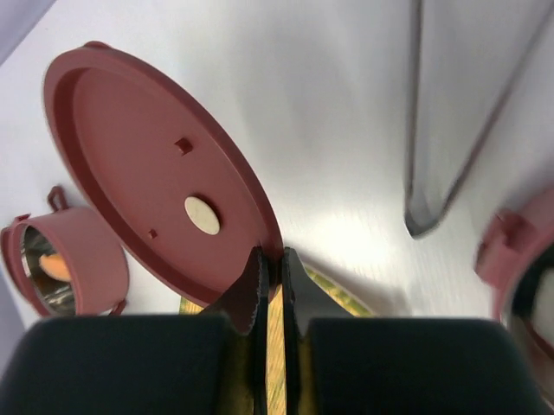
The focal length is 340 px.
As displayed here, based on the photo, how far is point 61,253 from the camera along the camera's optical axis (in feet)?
1.213

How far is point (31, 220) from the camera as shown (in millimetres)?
389

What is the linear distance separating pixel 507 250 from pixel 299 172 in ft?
0.503

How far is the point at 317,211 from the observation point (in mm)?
270

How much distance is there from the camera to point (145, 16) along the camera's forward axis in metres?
0.309

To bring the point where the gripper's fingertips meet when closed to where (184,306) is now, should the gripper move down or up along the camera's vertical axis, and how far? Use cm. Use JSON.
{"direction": "down", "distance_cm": 8.5}

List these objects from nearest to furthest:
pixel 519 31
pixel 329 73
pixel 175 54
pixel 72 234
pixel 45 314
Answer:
pixel 519 31, pixel 329 73, pixel 175 54, pixel 72 234, pixel 45 314

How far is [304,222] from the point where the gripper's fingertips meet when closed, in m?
0.131

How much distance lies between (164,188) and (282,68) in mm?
140

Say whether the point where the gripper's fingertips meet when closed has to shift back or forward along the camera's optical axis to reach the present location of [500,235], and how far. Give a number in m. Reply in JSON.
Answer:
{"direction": "forward", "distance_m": 0.019}

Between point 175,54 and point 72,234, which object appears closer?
point 175,54

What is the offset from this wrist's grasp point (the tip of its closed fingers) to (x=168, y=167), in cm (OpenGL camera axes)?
(-5.0, 4.0, -0.7)

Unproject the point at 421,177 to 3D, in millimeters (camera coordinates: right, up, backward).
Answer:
(93, 22, -223)

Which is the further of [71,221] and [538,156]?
[71,221]

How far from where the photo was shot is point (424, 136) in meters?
0.216

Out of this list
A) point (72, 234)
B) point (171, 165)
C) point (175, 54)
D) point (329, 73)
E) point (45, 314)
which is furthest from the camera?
point (45, 314)

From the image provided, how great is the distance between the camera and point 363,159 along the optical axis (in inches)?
9.46

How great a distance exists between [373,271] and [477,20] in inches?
6.80

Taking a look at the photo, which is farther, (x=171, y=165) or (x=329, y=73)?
(x=329, y=73)

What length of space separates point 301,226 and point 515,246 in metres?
0.155

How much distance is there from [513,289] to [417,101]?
0.122 m

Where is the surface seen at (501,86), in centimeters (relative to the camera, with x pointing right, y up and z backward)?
(12.5, 7.0, -18.9)

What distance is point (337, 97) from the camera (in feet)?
0.782

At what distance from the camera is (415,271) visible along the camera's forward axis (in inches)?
9.52

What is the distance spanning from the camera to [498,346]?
3.2cm

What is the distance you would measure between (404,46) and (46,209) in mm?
524

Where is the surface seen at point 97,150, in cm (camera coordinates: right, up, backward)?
(-10.1, 3.3, -18.6)
